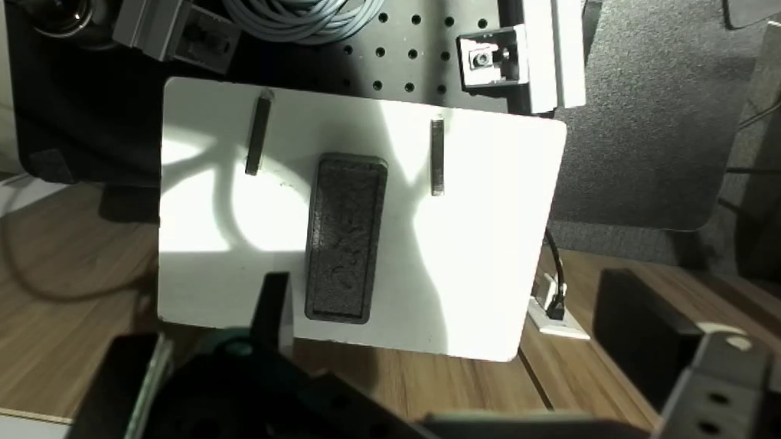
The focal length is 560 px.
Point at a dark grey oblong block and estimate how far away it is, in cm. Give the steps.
Location: (351, 176)
Endpoints: (333, 321), (353, 155)
Size in the image = √((353 - 333)² + (321 - 155)²) = 167 px
Actual size ≈ 13.1 cm
Depth = focal length · actual size / size in the image = 560 · 13.1 / 167 = 43.9 cm
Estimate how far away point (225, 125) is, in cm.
43.5
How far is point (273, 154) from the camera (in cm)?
43.7
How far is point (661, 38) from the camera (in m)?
0.46
